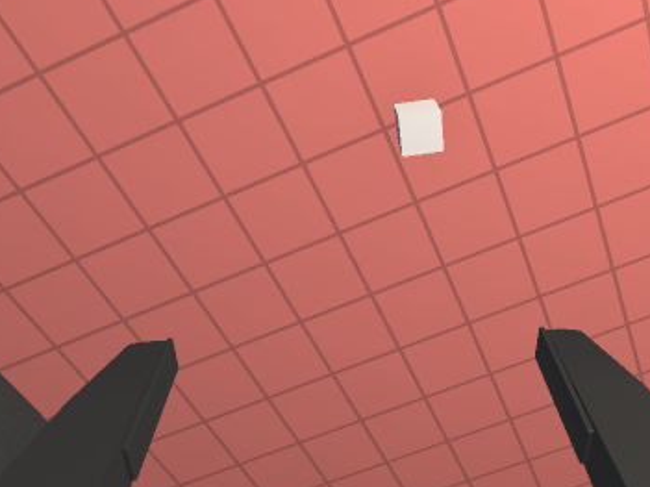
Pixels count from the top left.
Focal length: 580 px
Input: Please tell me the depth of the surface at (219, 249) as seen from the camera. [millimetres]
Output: 420 millimetres
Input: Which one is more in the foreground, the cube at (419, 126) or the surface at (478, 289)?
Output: The cube at (419, 126)
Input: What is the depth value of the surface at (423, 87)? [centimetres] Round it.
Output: 36 centimetres
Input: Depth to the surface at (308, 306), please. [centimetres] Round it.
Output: 45 centimetres
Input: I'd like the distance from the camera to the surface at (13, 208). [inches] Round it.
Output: 16 inches
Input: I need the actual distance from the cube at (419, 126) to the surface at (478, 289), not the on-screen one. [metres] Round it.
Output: 0.15 metres
